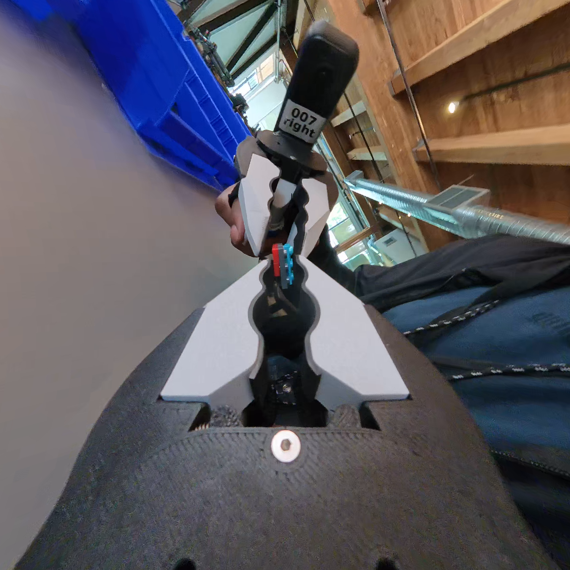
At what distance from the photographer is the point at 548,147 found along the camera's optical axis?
2.279m

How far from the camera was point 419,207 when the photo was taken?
3.911 meters

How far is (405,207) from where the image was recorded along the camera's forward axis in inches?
173.21

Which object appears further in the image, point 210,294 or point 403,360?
point 210,294

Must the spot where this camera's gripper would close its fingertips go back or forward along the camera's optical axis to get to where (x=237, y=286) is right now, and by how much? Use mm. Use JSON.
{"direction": "back", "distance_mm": 46}

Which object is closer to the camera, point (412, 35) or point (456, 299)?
point (456, 299)

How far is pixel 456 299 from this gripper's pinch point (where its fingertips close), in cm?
22.8

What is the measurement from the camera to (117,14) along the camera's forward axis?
0.918 ft

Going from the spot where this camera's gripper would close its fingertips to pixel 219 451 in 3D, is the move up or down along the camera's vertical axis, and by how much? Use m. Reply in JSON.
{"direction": "down", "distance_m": 0.051}

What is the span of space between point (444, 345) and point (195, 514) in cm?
26.3

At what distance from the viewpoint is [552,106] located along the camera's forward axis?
235.0 cm

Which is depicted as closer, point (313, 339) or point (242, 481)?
point (242, 481)

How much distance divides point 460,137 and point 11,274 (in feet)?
16.463

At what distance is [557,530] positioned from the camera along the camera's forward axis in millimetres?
136

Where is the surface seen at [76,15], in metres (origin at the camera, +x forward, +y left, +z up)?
(0.237, 0.207, 0.267)

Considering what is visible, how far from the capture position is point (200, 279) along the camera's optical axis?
254 mm

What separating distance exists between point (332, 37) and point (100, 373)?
0.863ft

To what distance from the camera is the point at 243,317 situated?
90mm

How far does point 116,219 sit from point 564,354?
366 mm

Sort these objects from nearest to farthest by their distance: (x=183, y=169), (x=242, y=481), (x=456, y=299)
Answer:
(x=242, y=481), (x=456, y=299), (x=183, y=169)

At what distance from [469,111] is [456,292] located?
4466 millimetres

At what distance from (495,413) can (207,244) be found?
33.0cm

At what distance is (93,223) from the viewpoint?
0.560 ft

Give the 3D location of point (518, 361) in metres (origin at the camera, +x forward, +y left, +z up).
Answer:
(0.197, -0.193, -0.063)

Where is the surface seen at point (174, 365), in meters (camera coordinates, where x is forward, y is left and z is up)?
(0.072, 0.033, -0.024)

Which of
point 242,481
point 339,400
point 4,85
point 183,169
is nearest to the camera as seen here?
point 242,481

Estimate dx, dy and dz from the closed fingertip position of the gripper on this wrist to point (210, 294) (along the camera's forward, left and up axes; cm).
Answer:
(10.1, 7.9, -2.6)
